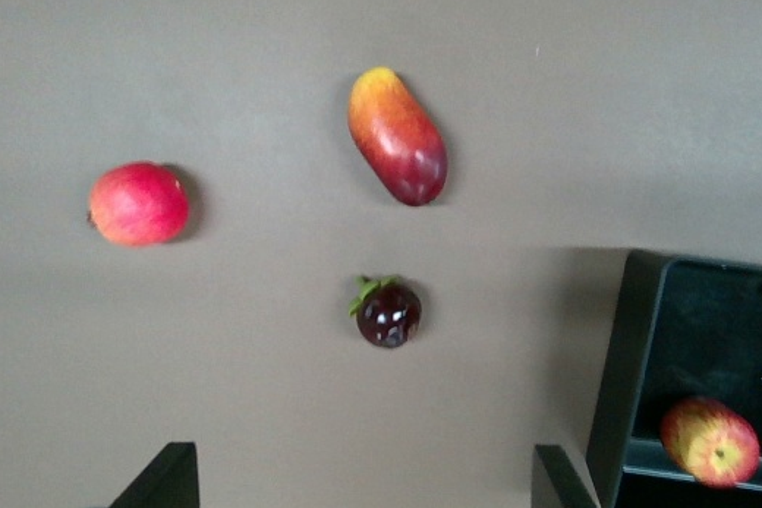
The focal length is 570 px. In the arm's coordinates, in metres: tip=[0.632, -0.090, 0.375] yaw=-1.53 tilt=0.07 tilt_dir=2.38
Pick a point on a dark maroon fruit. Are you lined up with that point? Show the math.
Dark maroon fruit: at (387, 308)
Going straight down, the gripper lands at: (409, 270)
Offset right in the image ≈ -0.018 m
Offset up in the image ≈ -0.024 m
Image right, in the arm's axes = (cos(yaw), sin(yaw)) = (cos(-1.53), sin(-1.53)) = (0.041, -0.999)
Image up, in the arm's axes = (-sin(yaw), cos(yaw)) = (0.999, 0.041)
Move = offset right · image right + offset up · image up = -0.018 · (0.041, -0.999) + (-0.024) · (0.999, 0.041) = (-0.025, 0.017) m
New position = tip + move = (0.632, -0.090) + (-0.025, 0.017) = (0.607, -0.073) m
Distance to move = √((-0.025)² + 0.017²) = 0.030 m
Lined up (within 0.02 m)? 0.030 ≥ 0.02, so no
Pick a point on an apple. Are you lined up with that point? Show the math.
Apple: at (707, 436)
Going straight down, the gripper lands at: (409, 270)
Offset right in the image ≈ 0.256 m
Offset up in the image ≈ -0.138 m
Image right, in the arm's axes = (cos(yaw), sin(yaw)) = (cos(-1.53), sin(-1.53)) = (0.041, -0.999)
Image up, in the arm's axes = (-sin(yaw), cos(yaw)) = (0.999, 0.041)
Move = offset right · image right + offset up · image up = 0.256 · (0.041, -0.999) + (-0.138) · (0.999, 0.041) = (-0.127, -0.261) m
New position = tip + move = (0.632, -0.090) + (-0.127, -0.261) = (0.505, -0.351) m
Distance to move = √((-0.127)² + (-0.261)²) = 0.290 m
Lined up (within 0.02 m)? 0.290 ≥ 0.02, so no
